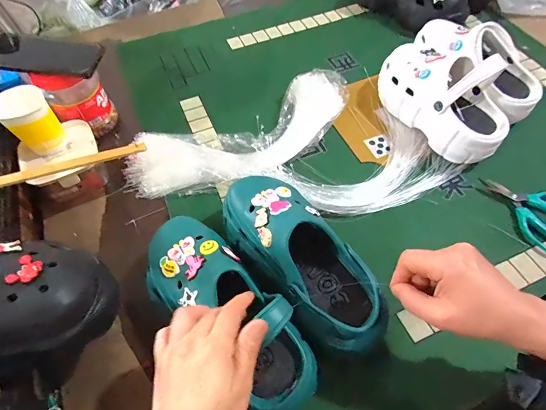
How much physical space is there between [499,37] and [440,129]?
201mm

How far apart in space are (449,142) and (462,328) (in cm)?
34.9

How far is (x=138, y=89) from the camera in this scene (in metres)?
0.702

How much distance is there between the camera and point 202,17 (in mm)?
824

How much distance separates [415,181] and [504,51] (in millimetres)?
286

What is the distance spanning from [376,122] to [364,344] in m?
0.416

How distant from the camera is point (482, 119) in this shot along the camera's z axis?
553mm

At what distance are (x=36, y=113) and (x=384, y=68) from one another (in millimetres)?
569

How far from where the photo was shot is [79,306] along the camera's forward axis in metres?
0.323

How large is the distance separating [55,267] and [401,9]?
2.624 feet

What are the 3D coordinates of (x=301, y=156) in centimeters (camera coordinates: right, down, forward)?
(5.0, -8.5, 59.5)

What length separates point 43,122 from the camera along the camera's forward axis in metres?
0.500

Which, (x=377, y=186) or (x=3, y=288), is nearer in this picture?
(x=3, y=288)

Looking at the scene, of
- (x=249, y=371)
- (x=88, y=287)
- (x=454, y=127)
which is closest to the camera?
(x=249, y=371)

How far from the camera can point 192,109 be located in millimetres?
657

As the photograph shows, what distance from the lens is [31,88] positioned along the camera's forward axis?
0.484 metres

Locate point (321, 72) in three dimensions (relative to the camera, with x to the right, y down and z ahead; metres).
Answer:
(0.089, -0.240, 0.623)

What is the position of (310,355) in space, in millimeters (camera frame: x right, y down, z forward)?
(39, 159, 360)

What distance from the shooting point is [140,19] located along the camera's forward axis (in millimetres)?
850

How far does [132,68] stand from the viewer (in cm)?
72.6

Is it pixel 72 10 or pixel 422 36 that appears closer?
pixel 422 36

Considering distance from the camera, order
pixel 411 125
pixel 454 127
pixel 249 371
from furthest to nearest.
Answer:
pixel 411 125
pixel 454 127
pixel 249 371

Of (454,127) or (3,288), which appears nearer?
(3,288)
